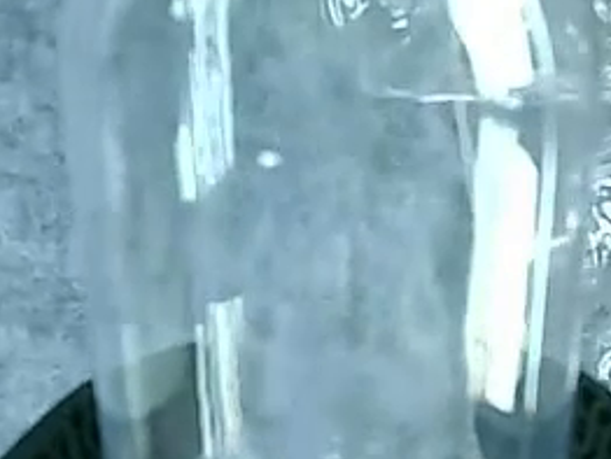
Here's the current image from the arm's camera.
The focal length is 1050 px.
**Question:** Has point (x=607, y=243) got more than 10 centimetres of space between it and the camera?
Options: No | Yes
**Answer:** Yes

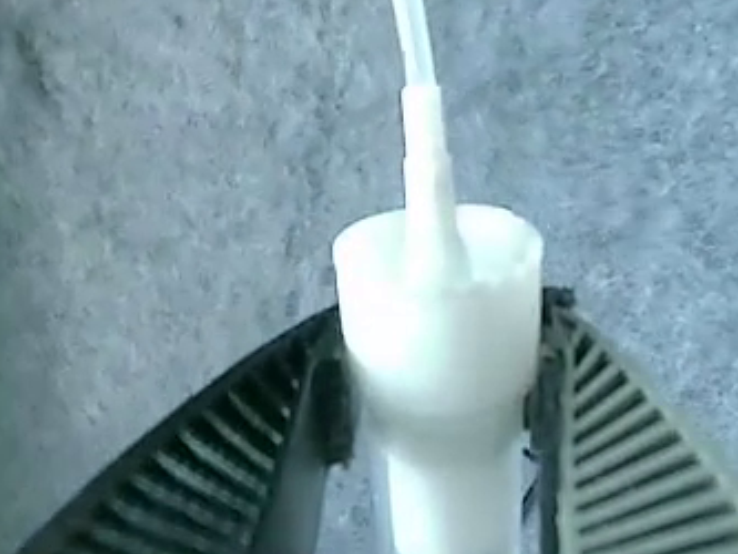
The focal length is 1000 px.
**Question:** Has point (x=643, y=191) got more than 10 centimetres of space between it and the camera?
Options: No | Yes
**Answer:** Yes

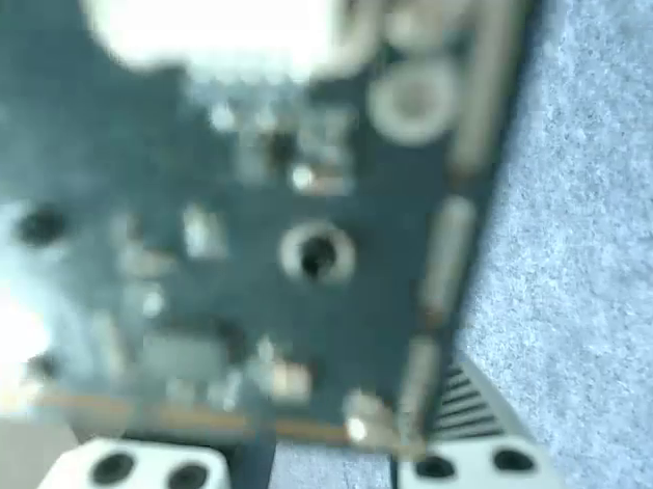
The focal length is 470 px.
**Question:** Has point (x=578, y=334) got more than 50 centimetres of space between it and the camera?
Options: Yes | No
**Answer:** No

